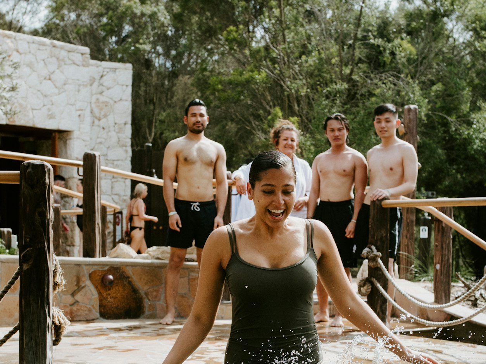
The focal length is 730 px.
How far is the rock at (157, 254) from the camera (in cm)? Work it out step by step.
Endpoints: (140, 255), (168, 258)
Actual size ~ 33.7 cm
Apparent size = sqrt((168 - 140)**2 + (258 - 255)**2) = 28 px
Distance = focal length * actual size / apparent size = 730 * 33.7 / 28 = 878.6 cm
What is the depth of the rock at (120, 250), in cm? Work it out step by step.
Endpoints: (108, 255), (137, 256)
Actual size ~ 36.1 cm
Apparent size = sqrt((137 - 108)**2 + (256 - 255)**2) = 29 px
Distance = focal length * actual size / apparent size = 730 * 36.1 / 29 = 908.7 cm
